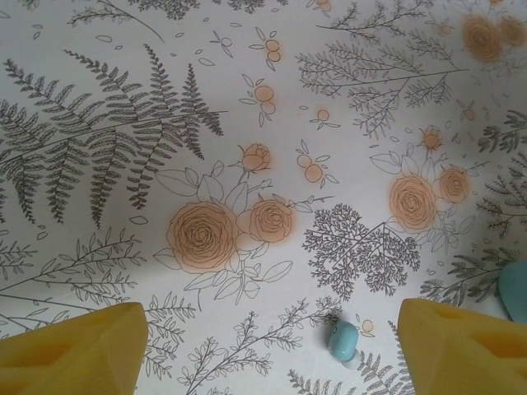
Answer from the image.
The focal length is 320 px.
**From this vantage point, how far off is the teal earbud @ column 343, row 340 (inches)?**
The depth is 7 inches.

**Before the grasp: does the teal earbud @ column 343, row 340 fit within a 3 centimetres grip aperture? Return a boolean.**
true

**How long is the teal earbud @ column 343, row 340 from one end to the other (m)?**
Probably 0.02 metres.

